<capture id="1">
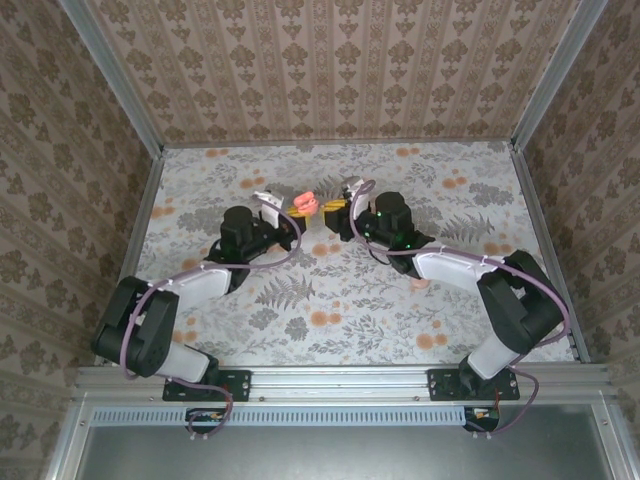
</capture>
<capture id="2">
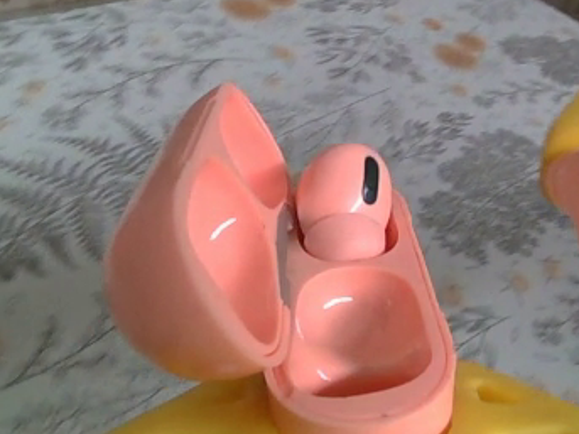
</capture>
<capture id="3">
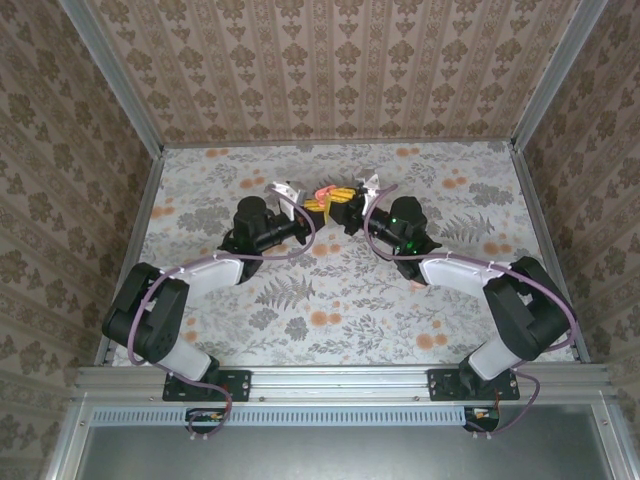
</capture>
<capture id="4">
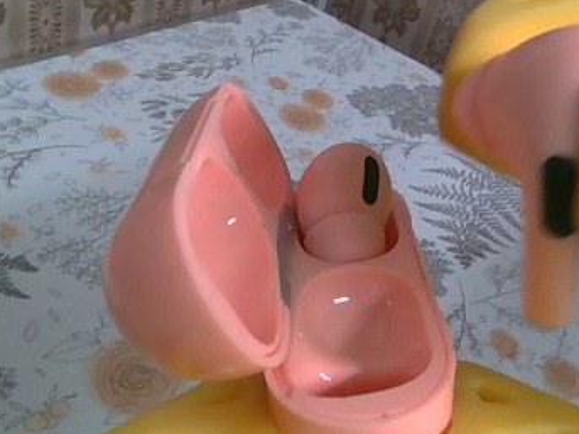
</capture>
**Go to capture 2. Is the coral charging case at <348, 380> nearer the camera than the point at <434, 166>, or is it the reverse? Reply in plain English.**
The coral charging case at <348, 380>, it seems.

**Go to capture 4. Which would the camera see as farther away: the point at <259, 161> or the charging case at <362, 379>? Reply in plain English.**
The point at <259, 161>, I'd say.

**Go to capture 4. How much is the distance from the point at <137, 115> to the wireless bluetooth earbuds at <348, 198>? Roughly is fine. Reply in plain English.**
It comes to 17 inches.

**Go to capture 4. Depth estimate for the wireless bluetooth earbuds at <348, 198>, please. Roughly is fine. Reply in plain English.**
Somewhere near 4 inches.

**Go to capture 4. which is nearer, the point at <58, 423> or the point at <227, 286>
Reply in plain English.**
The point at <227, 286>.

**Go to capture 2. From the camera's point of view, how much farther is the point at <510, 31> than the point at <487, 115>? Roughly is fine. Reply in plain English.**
That's about 5 inches.

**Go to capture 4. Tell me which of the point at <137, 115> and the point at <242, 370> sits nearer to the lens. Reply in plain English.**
The point at <242, 370>, it seems.

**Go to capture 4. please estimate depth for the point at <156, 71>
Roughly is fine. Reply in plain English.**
Depth: 22 inches.

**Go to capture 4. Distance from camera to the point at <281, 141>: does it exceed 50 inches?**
No.

